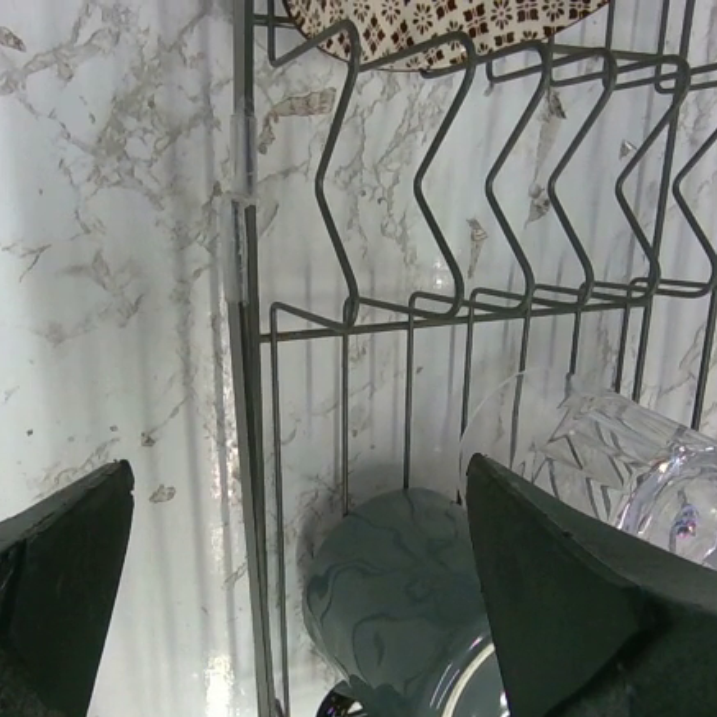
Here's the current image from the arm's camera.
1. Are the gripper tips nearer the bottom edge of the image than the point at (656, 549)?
no
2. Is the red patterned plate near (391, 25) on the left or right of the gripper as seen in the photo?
right
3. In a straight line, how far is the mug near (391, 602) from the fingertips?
~0.107 meters
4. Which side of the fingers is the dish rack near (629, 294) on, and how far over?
right: 0.172 meters
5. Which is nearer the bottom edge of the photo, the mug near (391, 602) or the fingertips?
the mug near (391, 602)
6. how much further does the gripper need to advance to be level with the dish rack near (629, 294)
~0.174 meters
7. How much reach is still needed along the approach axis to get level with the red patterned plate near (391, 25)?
~0.164 meters
